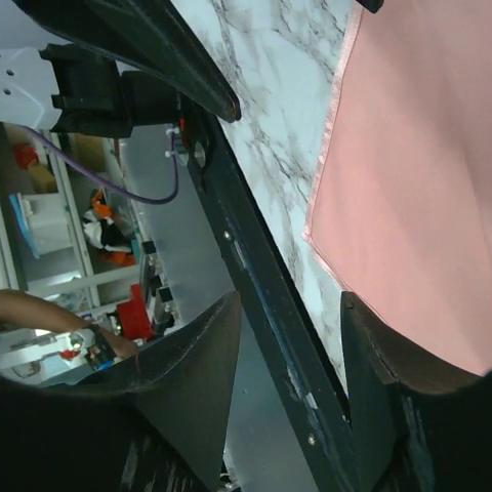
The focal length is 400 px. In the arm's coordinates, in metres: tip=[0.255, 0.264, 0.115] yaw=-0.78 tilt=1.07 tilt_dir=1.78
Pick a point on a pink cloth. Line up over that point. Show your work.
Pink cloth: at (470, 210)
Spot straight below the gripper: (459, 246)
Gap right in the picture: about 0.003 m
Gap up in the picture: about 0.020 m
Picture right, in the arm's axes = (cos(yaw), sin(yaw)) = (cos(-0.78), sin(-0.78)) = (0.711, -0.703)
Picture up, in the arm's axes = (-sin(yaw), cos(yaw)) = (0.703, 0.711)
Move = gap right * picture right + gap up * picture up = 0.003 * (0.711, -0.703) + 0.020 * (0.703, 0.711) = (0.016, 0.012) m
New position = tip + move = (0.255, 0.264) + (0.016, 0.012) = (0.271, 0.276) m
Distance to move = sqrt(0.016^2 + 0.012^2) = 0.02000 m
Lined up already (within 0.02 m)? 0.02000 >= 0.02, so no
